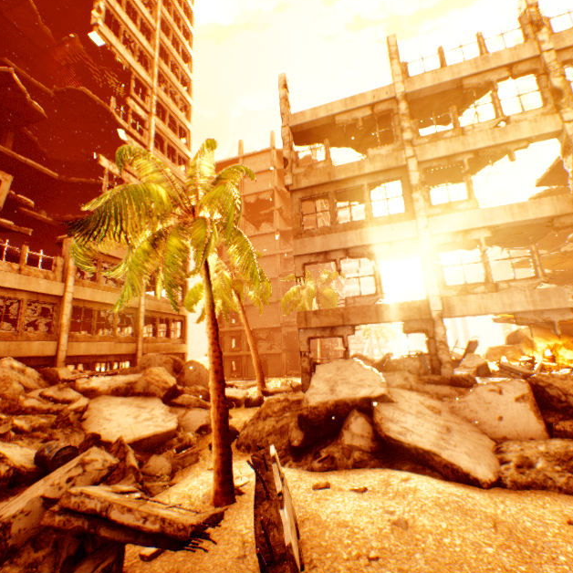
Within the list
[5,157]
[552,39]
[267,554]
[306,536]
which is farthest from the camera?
[5,157]

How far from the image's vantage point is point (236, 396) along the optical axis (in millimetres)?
13525

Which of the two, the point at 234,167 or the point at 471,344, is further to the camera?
the point at 471,344

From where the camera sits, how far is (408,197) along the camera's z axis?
1123 cm

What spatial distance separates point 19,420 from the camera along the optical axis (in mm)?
8128

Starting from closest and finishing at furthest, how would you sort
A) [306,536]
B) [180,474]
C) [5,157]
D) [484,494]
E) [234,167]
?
[306,536], [484,494], [180,474], [234,167], [5,157]

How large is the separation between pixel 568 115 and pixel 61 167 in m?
31.6

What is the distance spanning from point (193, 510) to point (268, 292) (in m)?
15.5

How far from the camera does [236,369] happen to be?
43.8 metres

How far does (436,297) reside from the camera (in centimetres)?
1006

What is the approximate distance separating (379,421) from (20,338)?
1561 centimetres

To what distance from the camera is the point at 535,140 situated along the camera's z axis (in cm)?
1038

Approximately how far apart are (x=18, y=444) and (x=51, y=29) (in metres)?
29.9

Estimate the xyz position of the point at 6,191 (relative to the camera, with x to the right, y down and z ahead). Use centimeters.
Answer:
(-1454, -497, 1520)

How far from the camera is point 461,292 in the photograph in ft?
32.9

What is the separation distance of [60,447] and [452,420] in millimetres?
8954

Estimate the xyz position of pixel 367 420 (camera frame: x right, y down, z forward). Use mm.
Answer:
(1946, 3220, 7049)

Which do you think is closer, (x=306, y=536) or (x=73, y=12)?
(x=306, y=536)

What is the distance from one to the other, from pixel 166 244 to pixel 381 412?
662 centimetres

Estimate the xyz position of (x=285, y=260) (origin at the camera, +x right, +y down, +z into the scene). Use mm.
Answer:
(-201, -3610, 40269)

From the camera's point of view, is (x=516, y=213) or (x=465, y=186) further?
(x=465, y=186)

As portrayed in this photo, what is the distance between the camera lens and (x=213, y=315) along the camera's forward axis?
7.66 m

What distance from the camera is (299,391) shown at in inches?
646
